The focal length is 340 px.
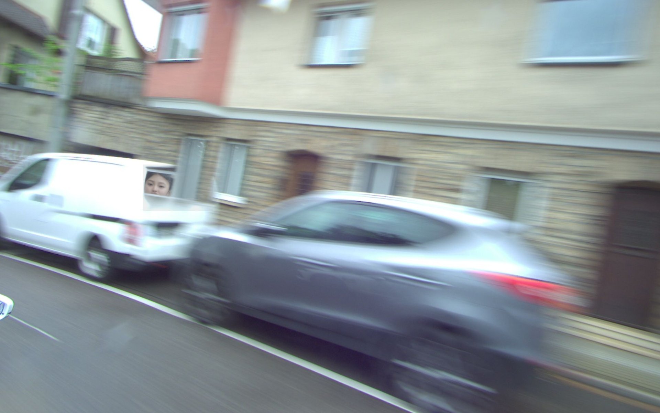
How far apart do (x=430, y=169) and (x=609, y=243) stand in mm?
2971

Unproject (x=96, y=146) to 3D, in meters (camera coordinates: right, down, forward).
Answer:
(-7.14, -2.02, 10.29)

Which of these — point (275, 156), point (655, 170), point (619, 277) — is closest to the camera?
point (655, 170)

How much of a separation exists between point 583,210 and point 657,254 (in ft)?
3.69

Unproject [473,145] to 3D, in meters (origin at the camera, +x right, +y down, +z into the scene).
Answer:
(2.51, -1.21, 6.02)

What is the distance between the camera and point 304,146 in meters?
7.52

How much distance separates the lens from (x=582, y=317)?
16.8 ft

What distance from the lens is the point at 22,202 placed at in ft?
18.4

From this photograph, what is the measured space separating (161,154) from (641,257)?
35.6 feet

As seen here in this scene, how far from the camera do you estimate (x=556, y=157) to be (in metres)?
5.45

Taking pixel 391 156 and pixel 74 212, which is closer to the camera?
pixel 74 212

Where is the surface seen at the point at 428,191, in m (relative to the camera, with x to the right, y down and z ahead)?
(1.80, -0.43, 6.32)

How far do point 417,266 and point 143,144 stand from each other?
9.85m

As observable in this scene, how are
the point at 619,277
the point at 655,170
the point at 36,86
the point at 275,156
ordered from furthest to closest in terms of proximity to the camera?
the point at 36,86, the point at 275,156, the point at 619,277, the point at 655,170

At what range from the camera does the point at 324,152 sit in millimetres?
7323

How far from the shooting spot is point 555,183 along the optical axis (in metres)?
5.43

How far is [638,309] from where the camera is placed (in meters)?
5.08

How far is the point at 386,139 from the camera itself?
672 centimetres

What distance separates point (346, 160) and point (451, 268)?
15.2ft

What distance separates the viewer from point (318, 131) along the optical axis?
7.49m

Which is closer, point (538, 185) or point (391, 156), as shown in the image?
point (538, 185)

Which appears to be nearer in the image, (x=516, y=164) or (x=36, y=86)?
(x=516, y=164)

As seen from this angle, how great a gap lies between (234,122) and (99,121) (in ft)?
16.1
